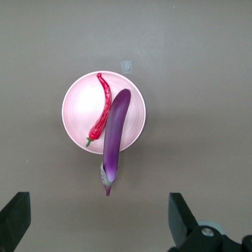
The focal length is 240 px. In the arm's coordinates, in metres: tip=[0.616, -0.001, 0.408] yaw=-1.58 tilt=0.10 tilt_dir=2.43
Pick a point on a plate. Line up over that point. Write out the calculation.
Plate: pixel (77, 103)
Going straight down, the gripper lands at: (120, 110)
Error right in the picture: about -0.106 m
Error up in the picture: about 0.012 m
Picture right, in the arm's axes = (cos(yaw), sin(yaw)) = (cos(-1.58), sin(-1.58)) = (-0.009, -1.000)
Picture up, in the arm's axes = (-sin(yaw), cos(yaw)) = (1.000, -0.009)
Move = error right * picture right + error up * picture up = -0.106 * (-0.009, -1.000) + 0.012 * (1.000, -0.009) = (0.013, 0.106) m
Target = tip + move = (0.616, -0.001) + (0.013, 0.106) = (0.629, 0.105) m
Distance to move = sqrt(0.013^2 + 0.106^2) = 0.107 m
Lined up before moving (within 0.02 m)? 0.107 >= 0.02, so no
